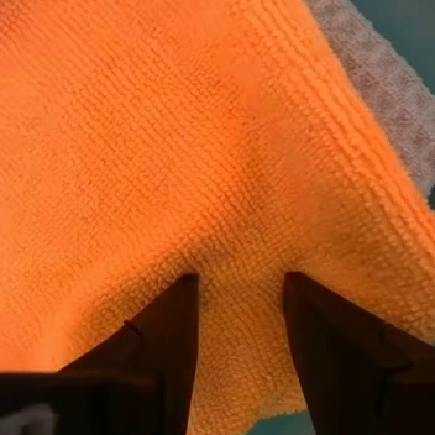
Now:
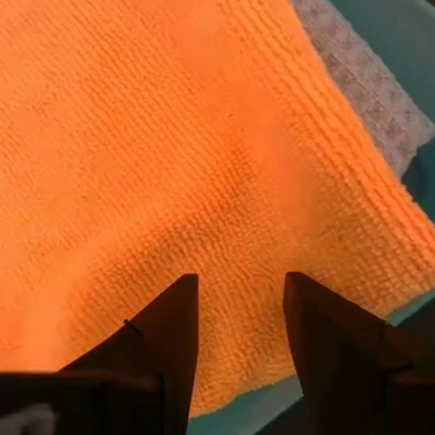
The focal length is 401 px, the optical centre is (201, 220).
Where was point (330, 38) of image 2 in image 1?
[348, 39]
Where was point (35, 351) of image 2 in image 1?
hidden
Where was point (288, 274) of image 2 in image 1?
on the gripper
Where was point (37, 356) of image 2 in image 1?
hidden
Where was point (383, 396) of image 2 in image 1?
on the gripper
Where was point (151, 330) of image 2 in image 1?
on the gripper
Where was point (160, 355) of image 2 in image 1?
on the gripper
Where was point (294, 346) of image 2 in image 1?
on the gripper
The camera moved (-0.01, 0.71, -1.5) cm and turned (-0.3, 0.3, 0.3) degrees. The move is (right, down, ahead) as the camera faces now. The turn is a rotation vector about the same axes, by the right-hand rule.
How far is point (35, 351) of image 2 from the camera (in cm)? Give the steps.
Same point in image 1: hidden, so can't triangulate
Depth by eye ≈ 12.3 cm
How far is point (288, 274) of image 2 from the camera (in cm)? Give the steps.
Same point in image 1: it moves with the camera, so can't triangulate
Depth by eye ≈ 10.2 cm
